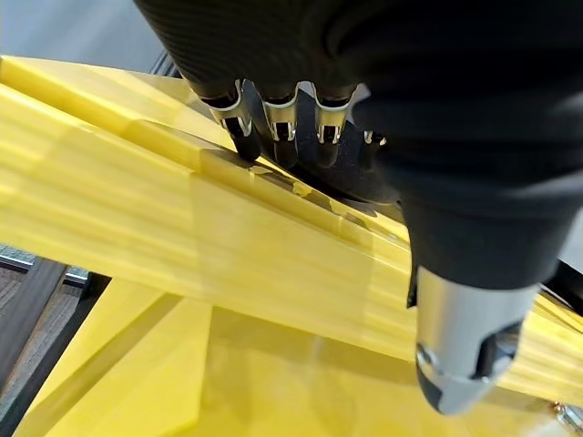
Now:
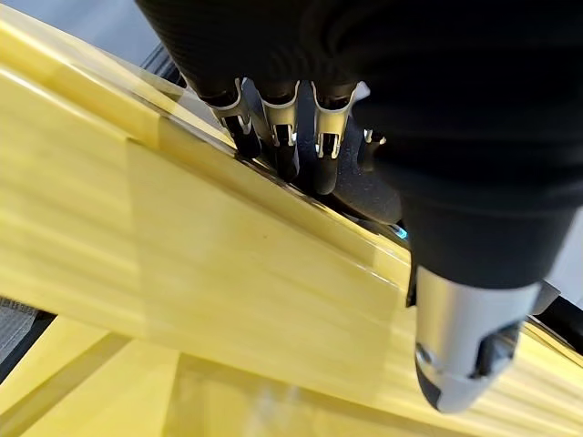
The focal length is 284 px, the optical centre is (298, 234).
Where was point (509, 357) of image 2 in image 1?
on the gripper
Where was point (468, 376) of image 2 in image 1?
on the gripper
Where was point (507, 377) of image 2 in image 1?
hidden
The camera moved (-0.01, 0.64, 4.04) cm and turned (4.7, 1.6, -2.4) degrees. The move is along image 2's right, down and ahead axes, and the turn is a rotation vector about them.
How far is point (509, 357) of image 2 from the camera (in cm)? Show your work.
In image 1: it moves with the camera, so can't triangulate
Estimated depth ~ 7.2 cm
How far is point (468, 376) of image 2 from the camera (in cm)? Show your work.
In image 1: it moves with the camera, so can't triangulate
Estimated depth ~ 7.6 cm
